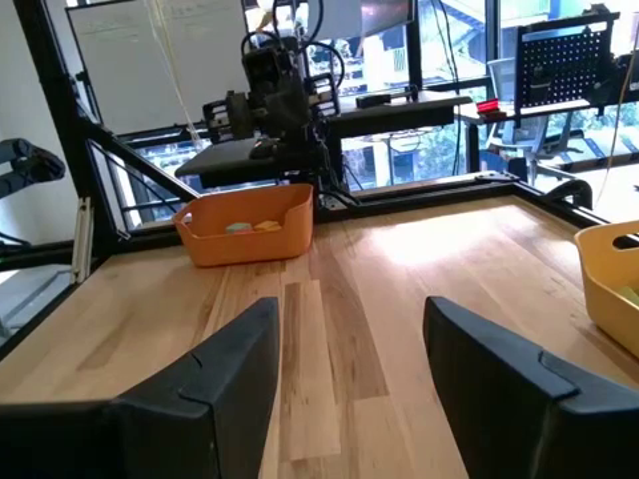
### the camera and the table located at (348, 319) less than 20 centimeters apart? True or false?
False.

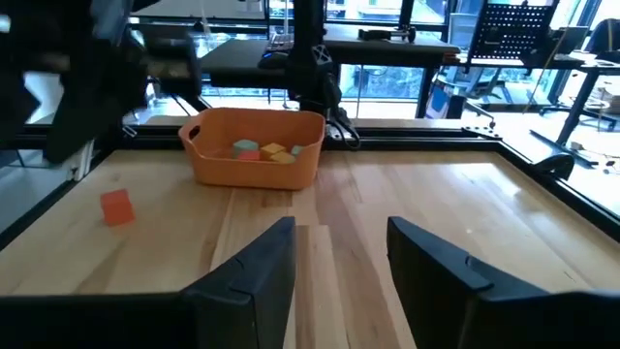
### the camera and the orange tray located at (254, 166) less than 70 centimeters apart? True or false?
True.

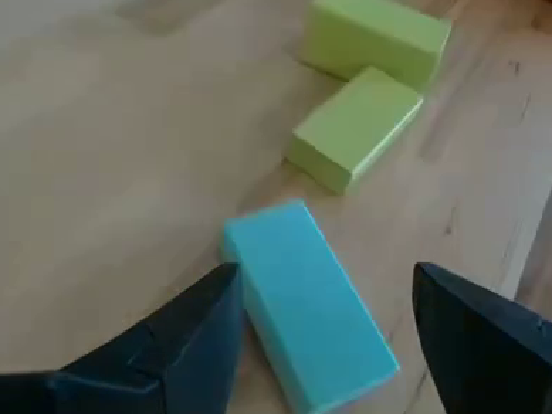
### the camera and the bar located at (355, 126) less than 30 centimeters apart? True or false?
True.

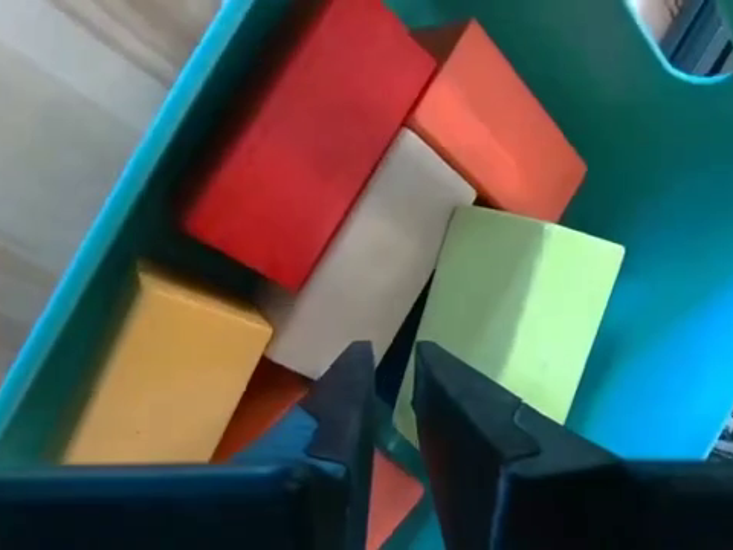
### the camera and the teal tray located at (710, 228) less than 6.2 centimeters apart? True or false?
False.

